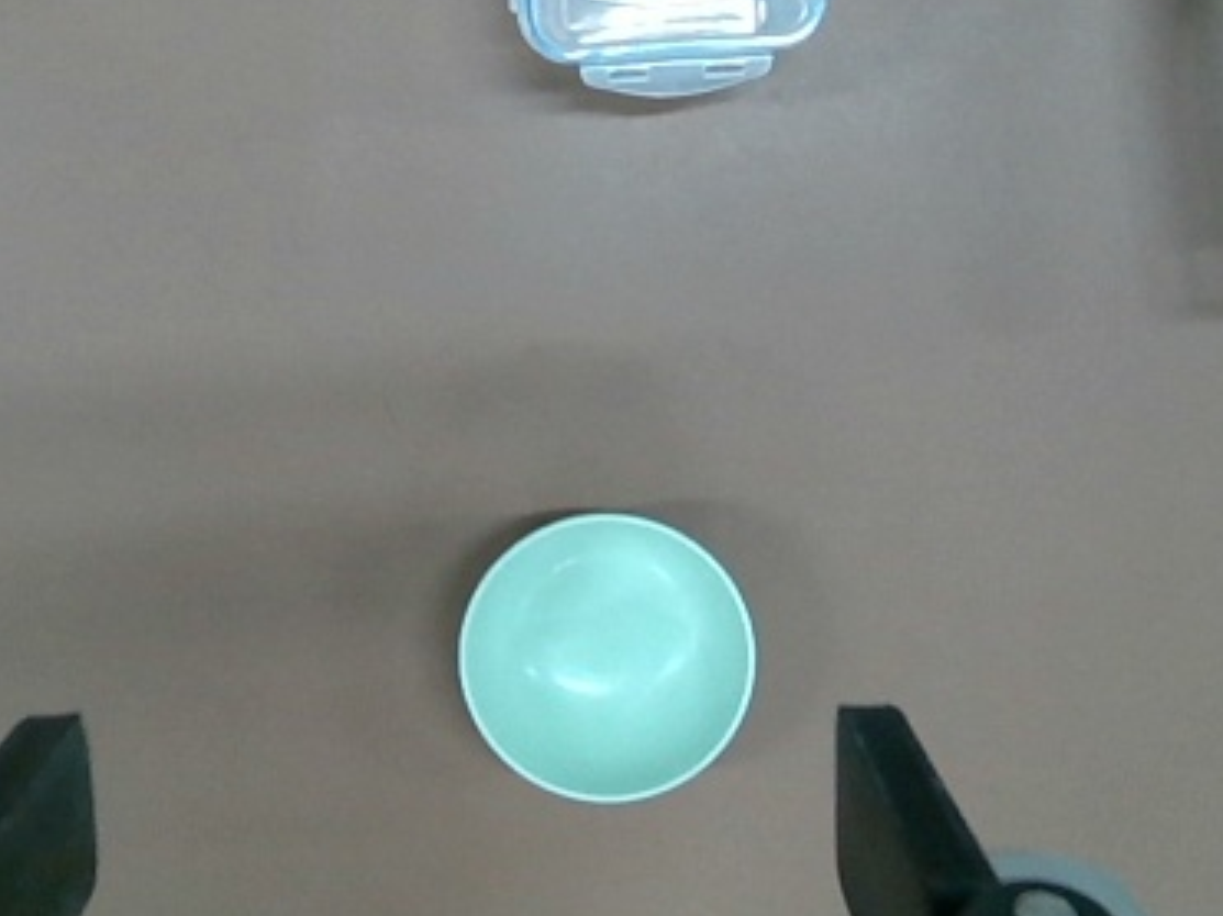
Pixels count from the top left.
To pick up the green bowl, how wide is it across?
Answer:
Best guess: 137 mm.
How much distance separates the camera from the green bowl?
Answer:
About 620 mm.
